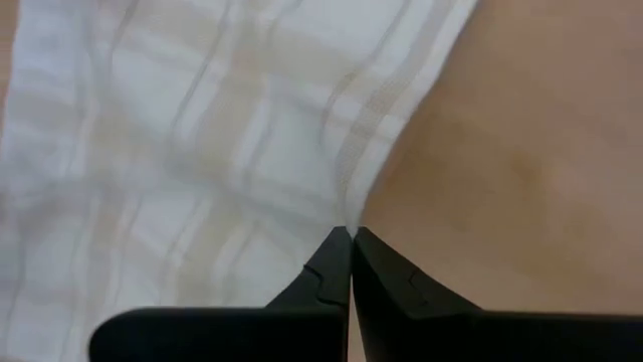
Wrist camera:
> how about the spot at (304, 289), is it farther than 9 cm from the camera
no
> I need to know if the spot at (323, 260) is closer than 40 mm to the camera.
no
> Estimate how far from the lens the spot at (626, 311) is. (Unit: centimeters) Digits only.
14
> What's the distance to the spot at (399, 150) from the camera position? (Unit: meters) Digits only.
0.15
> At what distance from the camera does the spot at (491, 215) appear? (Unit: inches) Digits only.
6
